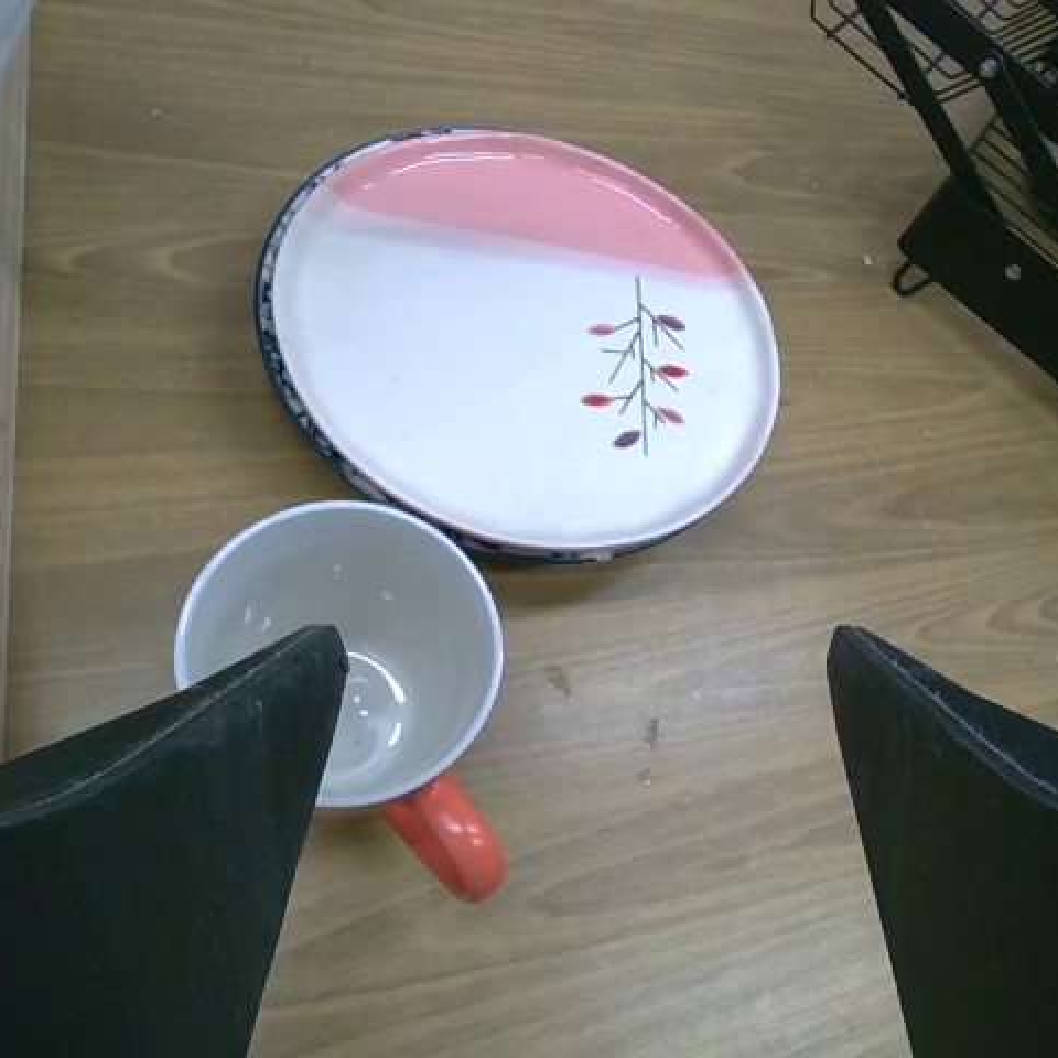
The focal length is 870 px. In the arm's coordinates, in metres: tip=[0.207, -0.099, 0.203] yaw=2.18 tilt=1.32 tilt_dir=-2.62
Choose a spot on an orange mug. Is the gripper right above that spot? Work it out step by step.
Orange mug: at (373, 571)
Where the gripper would land: (439, 800)
Gap right in the picture ≈ -0.034 m
Gap up in the picture ≈ 0.054 m
Picture right, in the arm's axes = (cos(yaw), sin(yaw)) = (cos(2.18), sin(2.18)) = (-0.572, 0.820)
Picture up, in the arm's axes = (-sin(yaw), cos(yaw)) = (-0.820, -0.572)
Move = gap right * picture right + gap up * picture up = -0.034 * (-0.572, 0.820) + 0.054 * (-0.820, -0.572) = (-0.025, -0.059) m
Target = tip + move = (0.207, -0.099) + (-0.025, -0.059) = (0.182, -0.158) m
Length of the move = sqrt((-0.025)^2 + (-0.059)^2) = 0.064 m
Lined up (within 0.02 m)? 0.064 >= 0.02, so no
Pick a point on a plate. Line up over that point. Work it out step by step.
Plate: at (514, 340)
Where the gripper would land: (439, 800)
Gap right in the picture ≈ 0.009 m
Gap up in the picture ≈ 0.174 m
Picture right, in the arm's axes = (cos(yaw), sin(yaw)) = (cos(2.18), sin(2.18)) = (-0.572, 0.820)
Picture up, in the arm's axes = (-sin(yaw), cos(yaw)) = (-0.820, -0.572)
Move = gap right * picture right + gap up * picture up = 0.009 * (-0.572, 0.820) + 0.174 * (-0.820, -0.572) = (-0.148, -0.092) m
Target = tip + move = (0.207, -0.099) + (-0.148, -0.092) = (0.059, -0.191) m
Length of the move = sqrt((-0.148)^2 + (-0.092)^2) = 0.174 m
Lined up already (within 0.02 m)? 0.174 >= 0.02, so no
